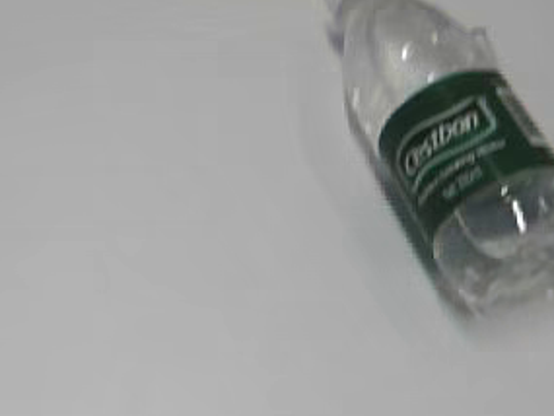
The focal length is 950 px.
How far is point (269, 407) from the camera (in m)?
0.365
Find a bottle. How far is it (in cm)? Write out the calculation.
Location: (504, 218)
Edge pixels: (379, 164), (510, 91)
Apparent size = √((510 - 379)² + (164 - 91)²) = 150 px
Real size ≈ 5.7 cm
Depth = focal length · real size / apparent size = 950 · 5.7 / 150 = 36.1 cm
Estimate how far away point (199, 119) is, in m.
0.438
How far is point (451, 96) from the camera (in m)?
0.369
